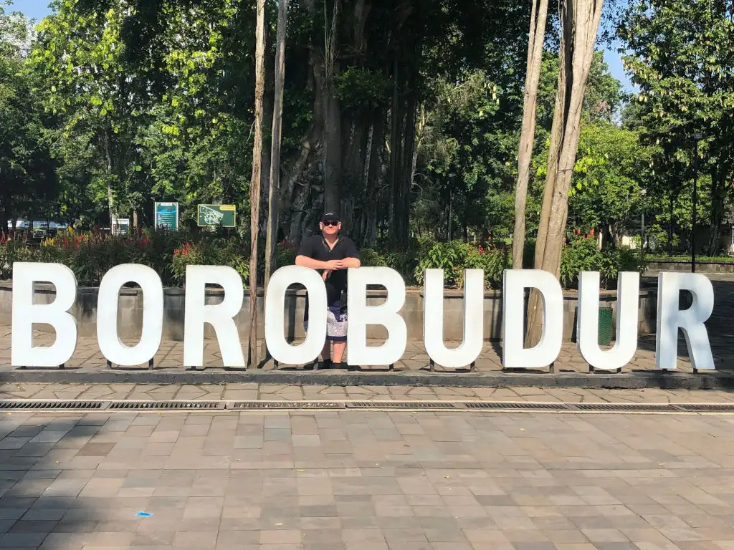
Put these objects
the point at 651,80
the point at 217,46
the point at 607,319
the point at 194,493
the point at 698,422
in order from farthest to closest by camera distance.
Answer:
the point at 651,80
the point at 217,46
the point at 607,319
the point at 698,422
the point at 194,493

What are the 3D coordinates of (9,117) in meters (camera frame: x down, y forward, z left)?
(-8.26, 39.56, 18.67)

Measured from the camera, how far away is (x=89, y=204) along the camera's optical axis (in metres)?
58.5

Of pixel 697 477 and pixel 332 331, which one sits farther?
pixel 332 331

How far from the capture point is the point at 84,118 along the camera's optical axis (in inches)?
1321

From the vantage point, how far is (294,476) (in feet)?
17.8

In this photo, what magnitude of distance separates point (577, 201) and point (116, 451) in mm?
39916

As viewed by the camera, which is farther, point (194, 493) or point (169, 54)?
point (169, 54)

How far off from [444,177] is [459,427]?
29989 millimetres

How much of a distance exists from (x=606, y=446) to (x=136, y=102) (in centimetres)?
2774

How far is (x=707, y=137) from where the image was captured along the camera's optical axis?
28.0 metres

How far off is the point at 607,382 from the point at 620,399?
0.61 metres

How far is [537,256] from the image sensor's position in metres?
10.8

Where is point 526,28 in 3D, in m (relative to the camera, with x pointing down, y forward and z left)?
(-6.10, 18.72, -3.94)

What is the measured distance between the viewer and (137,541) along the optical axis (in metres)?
4.22

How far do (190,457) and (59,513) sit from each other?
4.38 ft

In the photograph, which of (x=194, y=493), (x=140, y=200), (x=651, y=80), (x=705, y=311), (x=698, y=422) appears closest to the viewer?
(x=194, y=493)

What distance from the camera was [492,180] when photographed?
37.3 metres

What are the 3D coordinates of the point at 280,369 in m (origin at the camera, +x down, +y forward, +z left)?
(1.11, 8.88, 1.01)

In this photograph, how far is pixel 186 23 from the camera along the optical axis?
79.4 feet

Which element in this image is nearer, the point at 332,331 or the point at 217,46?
the point at 332,331

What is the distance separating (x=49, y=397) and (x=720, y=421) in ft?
22.1

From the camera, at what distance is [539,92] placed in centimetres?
3784
